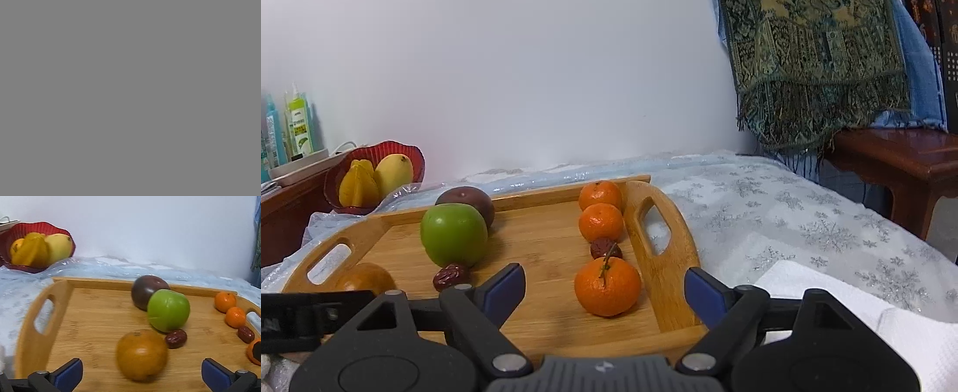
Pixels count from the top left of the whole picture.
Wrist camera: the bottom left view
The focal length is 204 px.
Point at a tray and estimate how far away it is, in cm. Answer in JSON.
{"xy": [43, 345], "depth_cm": 21.0}
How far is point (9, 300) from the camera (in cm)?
31.8
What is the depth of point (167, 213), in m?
0.66
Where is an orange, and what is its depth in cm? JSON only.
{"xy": [141, 356], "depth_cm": 17.9}
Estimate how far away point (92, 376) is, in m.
0.20
